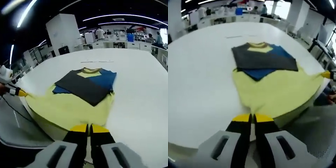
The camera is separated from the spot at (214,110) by 18.7 centimeters.
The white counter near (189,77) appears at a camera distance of 22.9 centimeters.
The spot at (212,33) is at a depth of 48.8 centimeters.
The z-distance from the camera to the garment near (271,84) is 25.9 centimeters.
